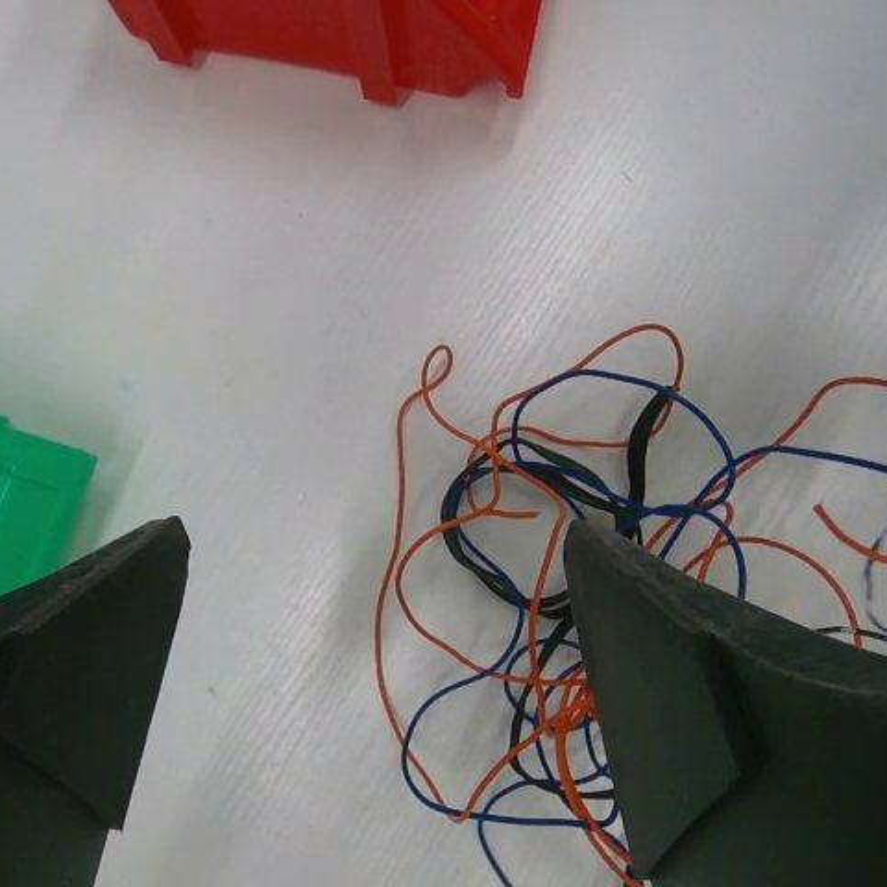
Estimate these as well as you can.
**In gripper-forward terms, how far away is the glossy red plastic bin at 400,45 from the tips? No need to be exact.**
8 inches.

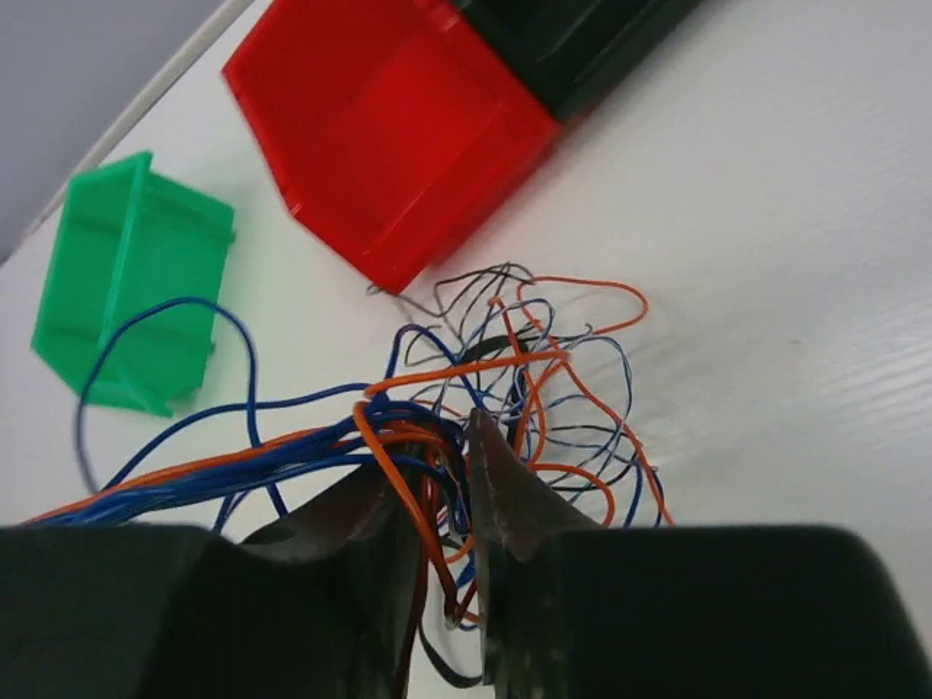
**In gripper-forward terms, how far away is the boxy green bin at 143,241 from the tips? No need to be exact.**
9 inches.

